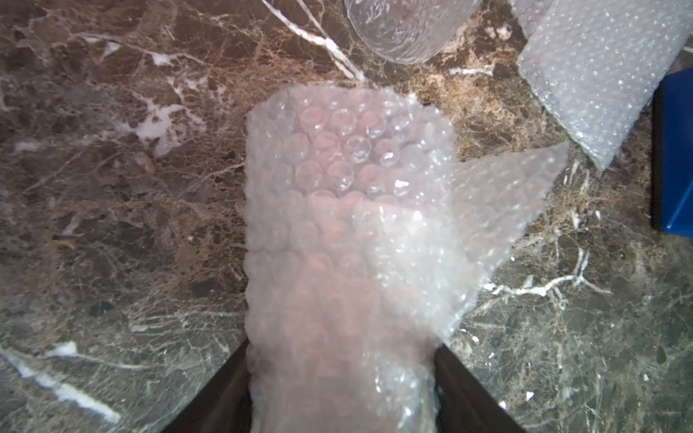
Sideways and up-down adjustment to point the claw at the bubble wrap sheet near column 602, row 48? Answer: 0.236 metres to the right and 0.110 metres up, then it's aligned.
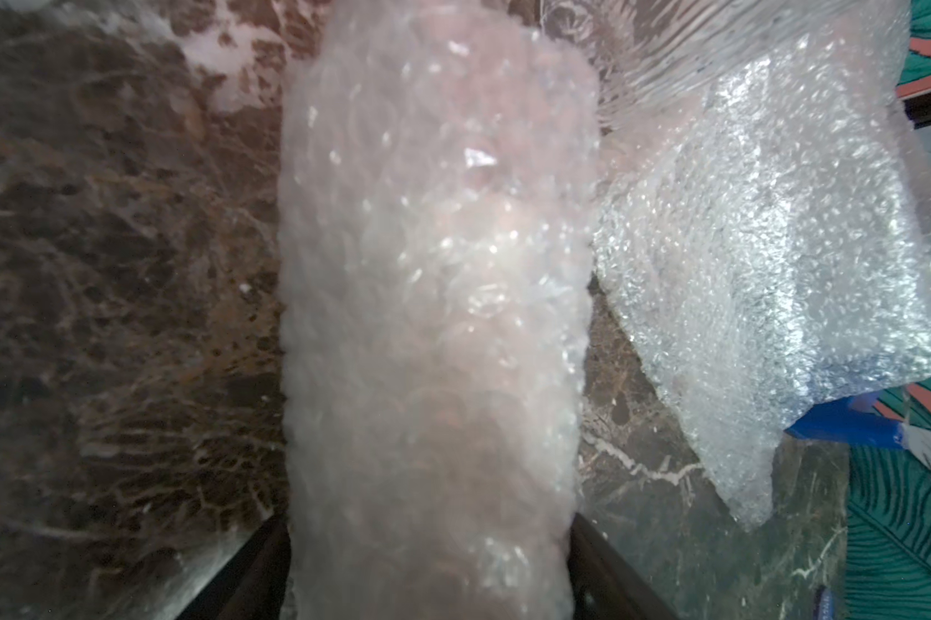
Sideways and up-down adjustment to point the claw at the bubble wrap roll near column 436, row 181? Answer: 0.003 metres to the right and 0.079 metres up, then it's aligned.
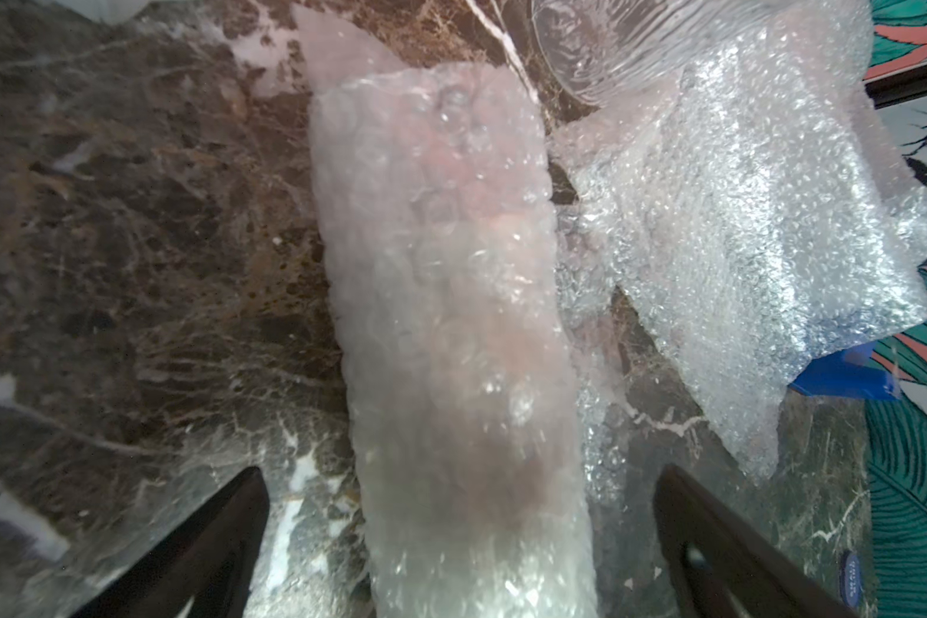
Sideways and up-down adjustment to point the claw at the bubble wrap roll near column 489, row 548? Answer: 0.008 metres to the right and 0.024 metres down, then it's aligned.
